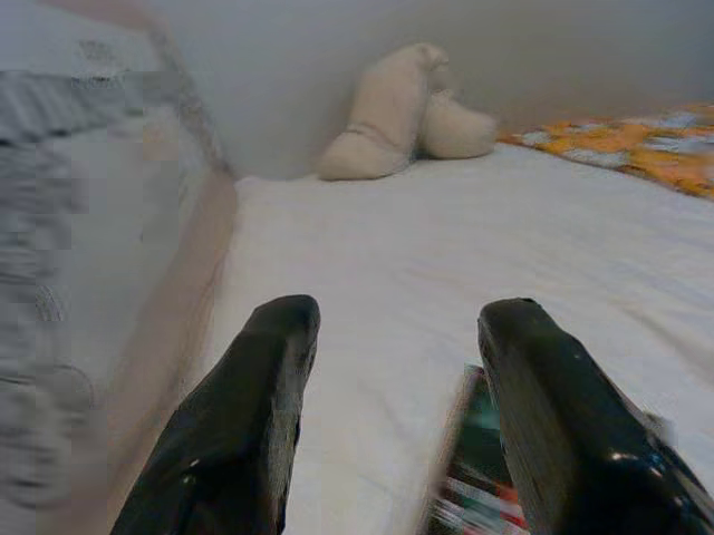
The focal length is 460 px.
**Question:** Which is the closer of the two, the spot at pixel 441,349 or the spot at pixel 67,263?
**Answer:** spot at pixel 67,263

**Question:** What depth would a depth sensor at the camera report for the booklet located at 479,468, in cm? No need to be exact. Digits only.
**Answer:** 32

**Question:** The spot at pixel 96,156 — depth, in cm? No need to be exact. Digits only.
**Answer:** 46

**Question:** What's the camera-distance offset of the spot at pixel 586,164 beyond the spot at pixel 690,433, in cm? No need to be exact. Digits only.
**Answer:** 65

